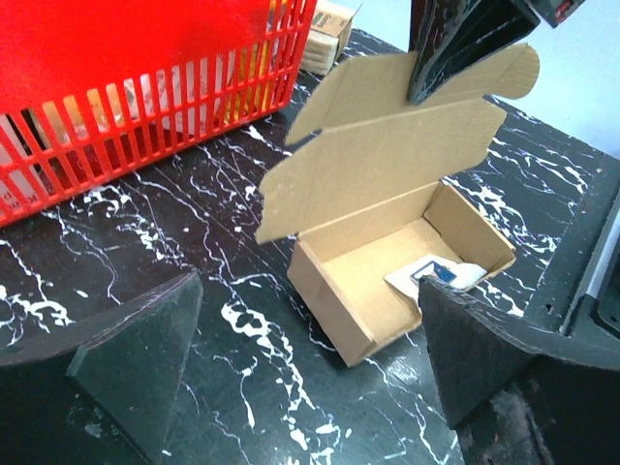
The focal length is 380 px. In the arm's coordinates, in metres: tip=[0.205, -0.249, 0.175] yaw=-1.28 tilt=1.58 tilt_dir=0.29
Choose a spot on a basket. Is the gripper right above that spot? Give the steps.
Basket: at (112, 86)
Where the gripper would land: (275, 411)
Gap right in the image: about -0.158 m
Gap up in the image: about 0.211 m
Image right, in the arm's axes = (cos(yaw), sin(yaw)) = (cos(-1.28), sin(-1.28)) = (0.287, -0.958)
Image up, in the arm's axes = (-sin(yaw), cos(yaw)) = (0.958, 0.287)
Move = gap right * image right + gap up * image up = -0.158 * (0.287, -0.958) + 0.211 * (0.958, 0.287) = (0.157, 0.212) m
New position = tip + move = (0.205, -0.249) + (0.157, 0.212) = (0.362, -0.037) m
Length of the move = sqrt(0.157^2 + 0.212^2) = 0.264 m
Lined up (within 0.02 m)? 0.264 >= 0.02, so no
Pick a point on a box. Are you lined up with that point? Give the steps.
Box: at (364, 201)
Where the gripper would land: (275, 411)
Gap right in the image: about 0.057 m
Gap up in the image: about 0.146 m
Image right, in the arm's axes = (cos(yaw), sin(yaw)) = (cos(-1.28), sin(-1.28)) = (0.287, -0.958)
Image up, in the arm's axes = (-sin(yaw), cos(yaw)) = (0.958, 0.287)
Move = gap right * image right + gap up * image up = 0.057 * (0.287, -0.958) + 0.146 * (0.958, 0.287) = (0.156, -0.013) m
New position = tip + move = (0.205, -0.249) + (0.156, -0.013) = (0.361, -0.262) m
Length of the move = sqrt(0.156^2 + (-0.013)^2) = 0.157 m
Lined up (within 0.02 m)? 0.157 >= 0.02, so no
